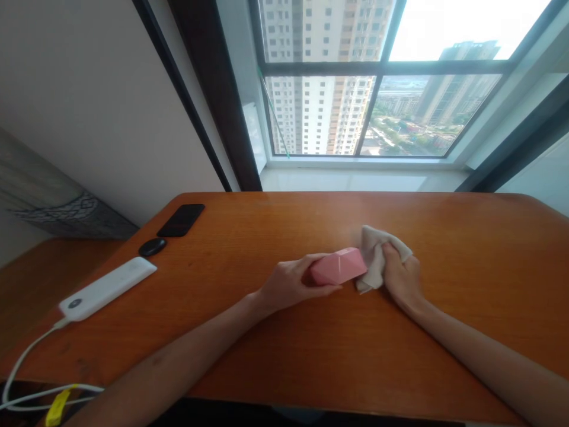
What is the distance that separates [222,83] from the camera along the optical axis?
1.614 feet

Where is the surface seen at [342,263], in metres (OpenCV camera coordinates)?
(0.097, 0.109, 0.300)

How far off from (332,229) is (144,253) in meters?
0.478

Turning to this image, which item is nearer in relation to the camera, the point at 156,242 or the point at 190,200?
the point at 156,242

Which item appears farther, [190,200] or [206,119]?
[190,200]

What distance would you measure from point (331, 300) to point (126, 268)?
0.453 m

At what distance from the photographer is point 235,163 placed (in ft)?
2.275

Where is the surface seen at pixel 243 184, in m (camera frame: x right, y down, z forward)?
(-0.167, -0.157, 0.772)

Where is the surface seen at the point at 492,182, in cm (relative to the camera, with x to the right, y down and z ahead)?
(79.6, -15.8, 63.0)

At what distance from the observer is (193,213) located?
0.605m

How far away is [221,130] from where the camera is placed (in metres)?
0.591

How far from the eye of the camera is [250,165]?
0.705 m

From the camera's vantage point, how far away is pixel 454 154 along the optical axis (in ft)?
5.967

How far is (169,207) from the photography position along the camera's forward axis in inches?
25.31

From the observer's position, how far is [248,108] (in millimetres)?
1590

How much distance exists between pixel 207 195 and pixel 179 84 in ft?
1.341

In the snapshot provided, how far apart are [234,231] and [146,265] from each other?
0.211m

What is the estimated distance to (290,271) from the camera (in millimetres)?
305

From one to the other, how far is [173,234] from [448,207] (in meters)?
0.806

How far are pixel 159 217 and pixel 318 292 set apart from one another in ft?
1.833
